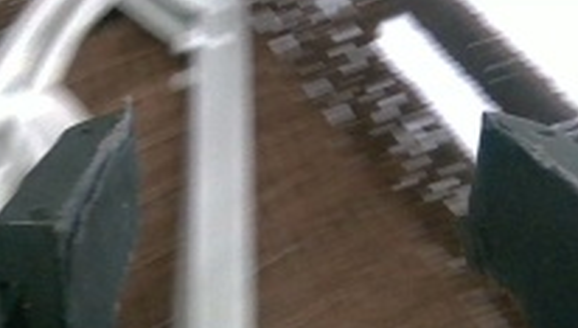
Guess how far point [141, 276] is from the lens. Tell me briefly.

263 mm from the camera.

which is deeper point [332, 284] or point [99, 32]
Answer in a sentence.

It would be point [99, 32].

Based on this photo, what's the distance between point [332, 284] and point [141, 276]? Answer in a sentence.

It comes to 84 mm.

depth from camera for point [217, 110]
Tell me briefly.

Maybe 296 mm.

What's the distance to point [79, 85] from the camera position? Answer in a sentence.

I'd say 302 mm.

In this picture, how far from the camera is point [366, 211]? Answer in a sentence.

I'd say 295 mm.

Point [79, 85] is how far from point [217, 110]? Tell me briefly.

About 73 mm apart.

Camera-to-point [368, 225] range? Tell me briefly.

293 mm from the camera.

